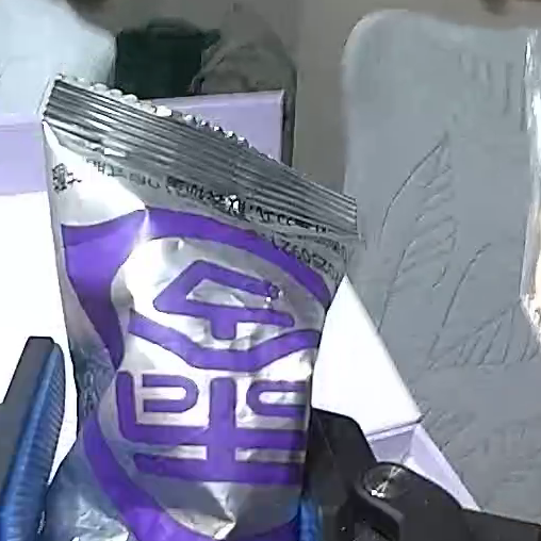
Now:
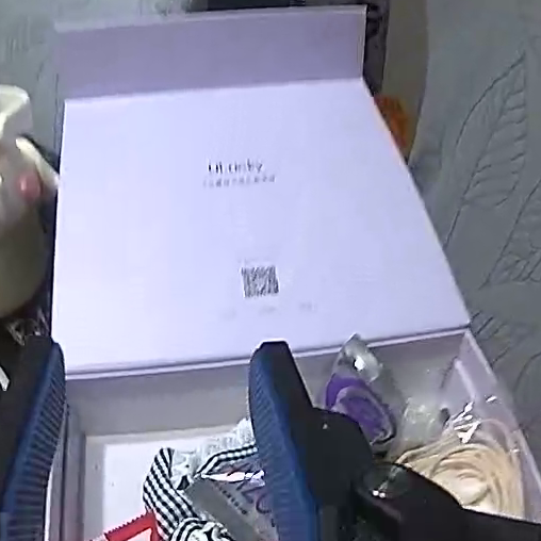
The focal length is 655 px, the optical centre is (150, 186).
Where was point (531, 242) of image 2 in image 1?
[467, 324]
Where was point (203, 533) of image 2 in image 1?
out of view
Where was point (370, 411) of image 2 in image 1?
hidden
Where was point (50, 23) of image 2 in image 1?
out of view
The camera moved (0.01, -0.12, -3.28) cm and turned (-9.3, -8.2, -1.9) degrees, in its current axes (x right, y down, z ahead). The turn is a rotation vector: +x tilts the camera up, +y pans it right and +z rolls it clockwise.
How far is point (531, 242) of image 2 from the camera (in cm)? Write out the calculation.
Match in image 1: (467, 324)
Lens distortion: too large to triangulate
Depth ≈ 47.1 cm
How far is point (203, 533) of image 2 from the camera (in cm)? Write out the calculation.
Match in image 1: out of view, so can't triangulate
Depth ≈ 23.8 cm
